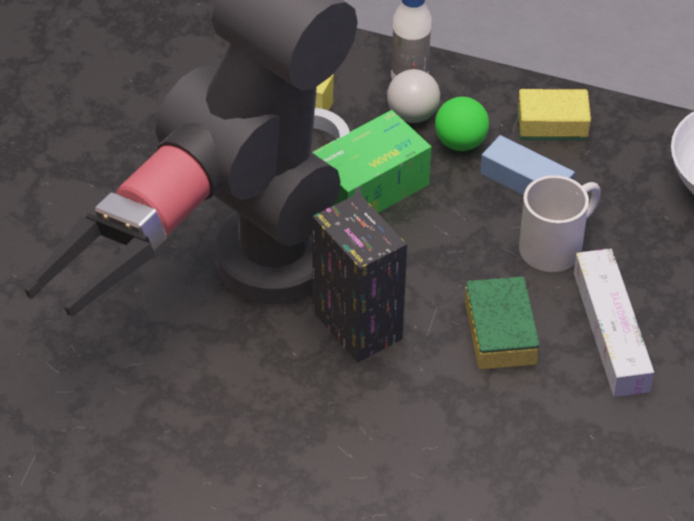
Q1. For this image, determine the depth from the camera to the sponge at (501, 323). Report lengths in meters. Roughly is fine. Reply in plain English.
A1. The depth of the sponge at (501, 323) is 2.5 m.

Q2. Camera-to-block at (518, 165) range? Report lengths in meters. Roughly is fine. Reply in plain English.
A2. Relative to the camera, the block at (518, 165) sits at a depth of 2.7 m.

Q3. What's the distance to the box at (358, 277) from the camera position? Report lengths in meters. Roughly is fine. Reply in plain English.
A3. The camera sees the box at (358, 277) at a depth of 2.4 m.

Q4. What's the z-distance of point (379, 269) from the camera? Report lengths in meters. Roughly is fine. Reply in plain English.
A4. The camera's distance to point (379, 269) comes out to 2.4 m.

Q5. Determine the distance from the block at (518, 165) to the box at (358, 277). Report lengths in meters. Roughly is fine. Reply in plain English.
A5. Measured in 3D, the distance from the block at (518, 165) to the box at (358, 277) is 0.4 m.

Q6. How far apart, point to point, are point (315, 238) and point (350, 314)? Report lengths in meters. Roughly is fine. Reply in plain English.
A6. Taking depth into account, point (315, 238) and point (350, 314) are 0.1 m apart.

